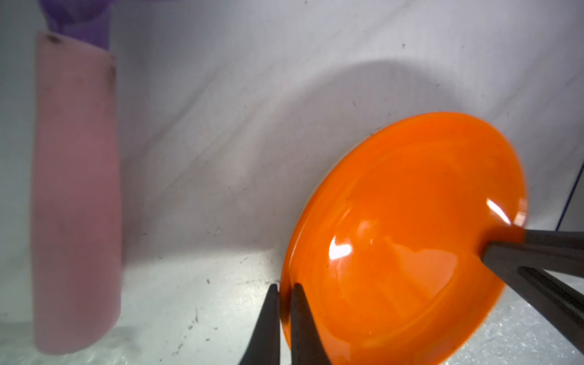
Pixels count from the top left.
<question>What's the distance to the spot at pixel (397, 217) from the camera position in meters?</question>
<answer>0.115</answer>
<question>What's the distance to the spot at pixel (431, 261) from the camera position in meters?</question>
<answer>0.128</answer>
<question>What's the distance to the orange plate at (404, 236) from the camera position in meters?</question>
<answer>0.118</answer>
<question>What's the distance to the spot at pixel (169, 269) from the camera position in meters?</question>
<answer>0.100</answer>
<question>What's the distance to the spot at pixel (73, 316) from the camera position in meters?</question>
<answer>0.070</answer>
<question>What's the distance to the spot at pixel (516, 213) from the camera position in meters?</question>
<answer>0.128</answer>
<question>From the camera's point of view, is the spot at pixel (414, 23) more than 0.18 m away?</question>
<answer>no</answer>
